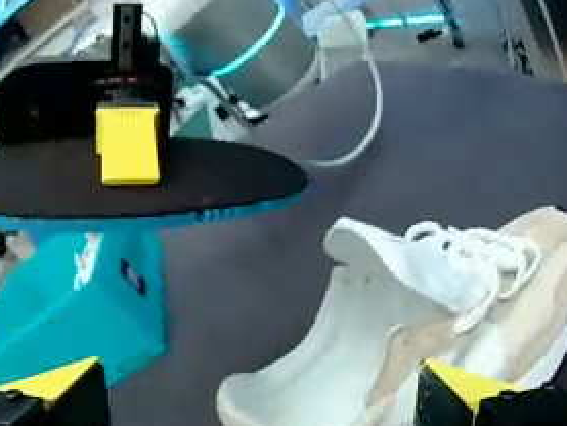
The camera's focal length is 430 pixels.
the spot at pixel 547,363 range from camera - 23.4 cm
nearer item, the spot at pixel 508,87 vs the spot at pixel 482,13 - the spot at pixel 508,87
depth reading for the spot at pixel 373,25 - 431.0 cm
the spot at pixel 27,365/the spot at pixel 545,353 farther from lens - the spot at pixel 27,365
